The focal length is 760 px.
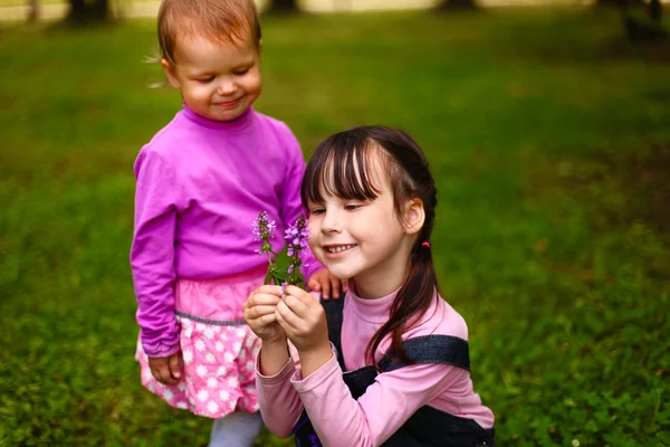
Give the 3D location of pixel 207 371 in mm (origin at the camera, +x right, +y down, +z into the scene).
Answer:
(-434, 502, 2561)

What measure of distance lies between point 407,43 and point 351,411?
41.2 feet

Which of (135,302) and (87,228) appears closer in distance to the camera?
(135,302)

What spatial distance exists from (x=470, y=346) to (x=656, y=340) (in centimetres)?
89

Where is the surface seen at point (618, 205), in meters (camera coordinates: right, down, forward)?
(2.03, -0.13, 5.41)

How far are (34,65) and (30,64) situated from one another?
0.12 m

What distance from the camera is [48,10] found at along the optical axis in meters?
18.6

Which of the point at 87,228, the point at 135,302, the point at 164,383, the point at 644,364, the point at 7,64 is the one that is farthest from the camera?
the point at 7,64

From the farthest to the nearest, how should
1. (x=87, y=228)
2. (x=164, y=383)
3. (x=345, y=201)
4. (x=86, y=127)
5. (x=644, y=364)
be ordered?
(x=86, y=127), (x=87, y=228), (x=644, y=364), (x=164, y=383), (x=345, y=201)

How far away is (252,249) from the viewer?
8.40 feet

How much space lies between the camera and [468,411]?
2457 mm

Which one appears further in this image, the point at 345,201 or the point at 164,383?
the point at 164,383

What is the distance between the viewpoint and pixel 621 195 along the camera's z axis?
5.57 m

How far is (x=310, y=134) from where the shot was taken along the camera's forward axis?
25.6 feet

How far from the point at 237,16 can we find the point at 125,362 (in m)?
2.10

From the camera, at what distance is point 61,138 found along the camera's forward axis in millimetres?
7730

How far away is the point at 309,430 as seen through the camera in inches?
94.2

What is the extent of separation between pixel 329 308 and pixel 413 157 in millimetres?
625

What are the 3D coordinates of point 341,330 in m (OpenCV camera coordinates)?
(0.02, 0.36, 2.52)

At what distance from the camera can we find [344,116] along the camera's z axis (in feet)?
28.1

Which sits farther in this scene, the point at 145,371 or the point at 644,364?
the point at 644,364

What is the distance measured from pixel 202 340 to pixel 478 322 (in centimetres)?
204

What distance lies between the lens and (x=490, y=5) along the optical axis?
21312 millimetres
